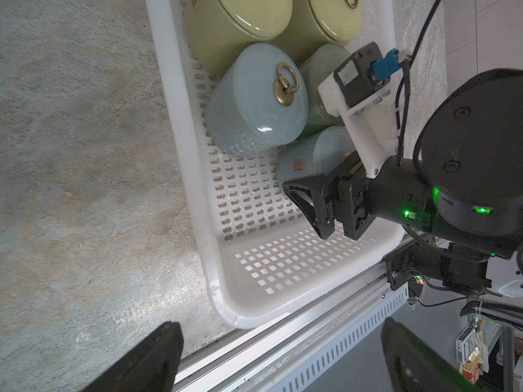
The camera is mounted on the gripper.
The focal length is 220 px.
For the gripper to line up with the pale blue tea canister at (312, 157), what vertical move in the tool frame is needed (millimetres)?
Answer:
up by 22 mm
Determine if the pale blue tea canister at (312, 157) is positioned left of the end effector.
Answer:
no
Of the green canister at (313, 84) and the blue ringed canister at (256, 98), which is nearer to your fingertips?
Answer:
the blue ringed canister
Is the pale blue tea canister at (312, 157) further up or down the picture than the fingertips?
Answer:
up
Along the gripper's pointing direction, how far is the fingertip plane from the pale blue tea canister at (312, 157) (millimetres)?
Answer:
169 mm
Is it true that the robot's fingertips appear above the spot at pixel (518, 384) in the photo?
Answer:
yes
